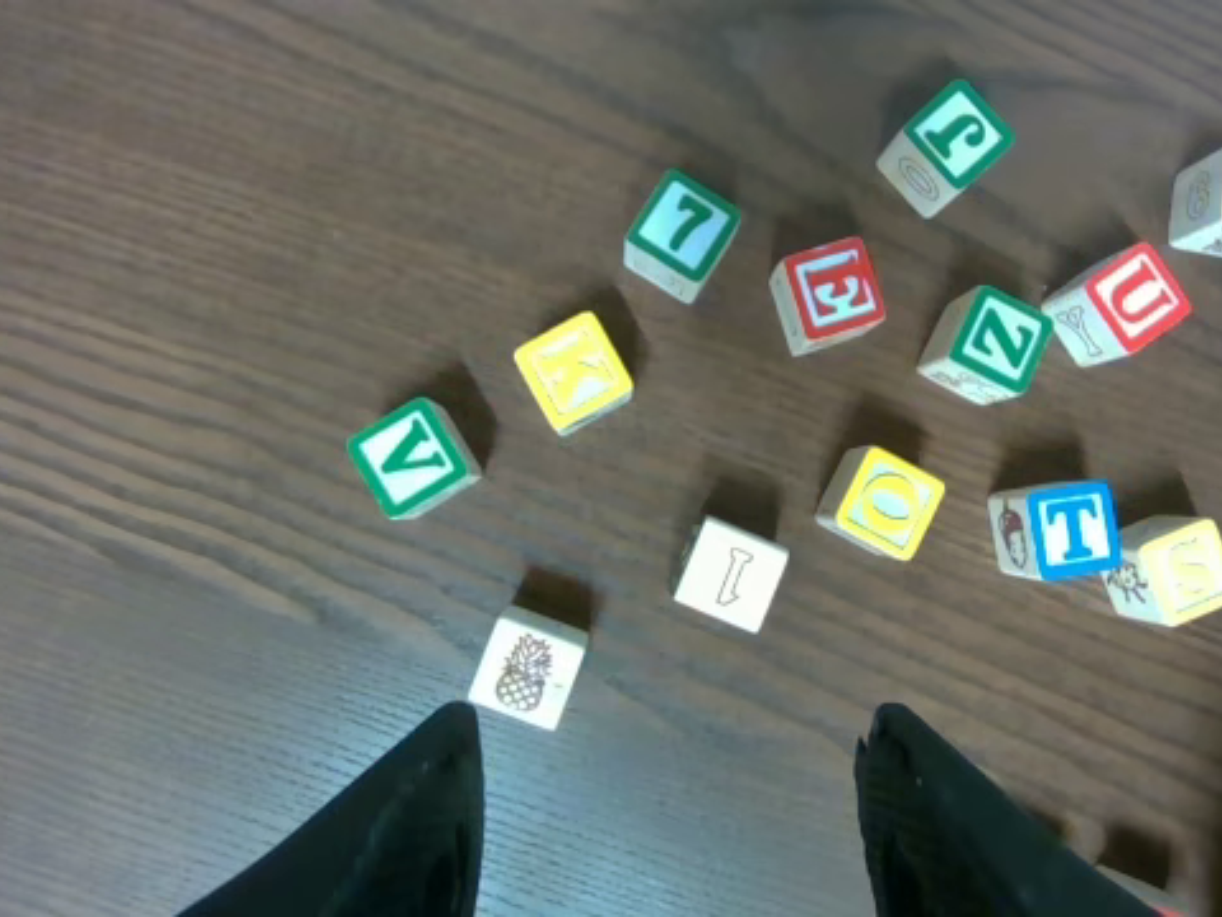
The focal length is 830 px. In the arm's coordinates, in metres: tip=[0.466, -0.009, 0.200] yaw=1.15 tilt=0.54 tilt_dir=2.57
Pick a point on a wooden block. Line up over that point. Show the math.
Wooden block: pixel (686, 227)
Where the gripper would land: (611, 597)
Gap right in the image ≈ 0.022 m
Gap up in the image ≈ 0.125 m
Image right, in the arm's axes = (cos(yaw), sin(yaw)) = (cos(1.15), sin(1.15)) = (0.408, 0.913)
Image up, in the arm's axes = (-sin(yaw), cos(yaw)) = (-0.913, 0.408)
Move = gap right * image right + gap up * image up = 0.022 * (0.408, 0.913) + 0.125 * (-0.913, 0.408) = (-0.105, 0.071) m
Target = tip + move = (0.466, -0.009) + (-0.105, 0.071) = (0.361, 0.062) m
Distance to move = sqrt((-0.105)^2 + 0.071^2) = 0.127 m
Lined up before the move (within 0.02 m)? 0.127 >= 0.02, so no
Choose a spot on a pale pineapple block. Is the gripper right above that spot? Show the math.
Pale pineapple block: pixel (538, 648)
Where the gripper would land: (611, 597)
Gap right in the image ≈ -0.024 m
Gap up in the image ≈ -0.014 m
Image right, in the arm's axes = (cos(yaw), sin(yaw)) = (cos(1.15), sin(1.15)) = (0.408, 0.913)
Image up, in the arm's axes = (-sin(yaw), cos(yaw)) = (-0.913, 0.408)
Move = gap right * image right + gap up * image up = -0.024 * (0.408, 0.913) + (-0.014) * (-0.913, 0.408) = (0.003, -0.028) m
Target = tip + move = (0.466, -0.009) + (0.003, -0.028) = (0.469, -0.037) m
Distance to move = sqrt(0.003^2 + (-0.028)^2) = 0.028 m
Lined up (within 0.02 m)? 0.028 >= 0.02, so no
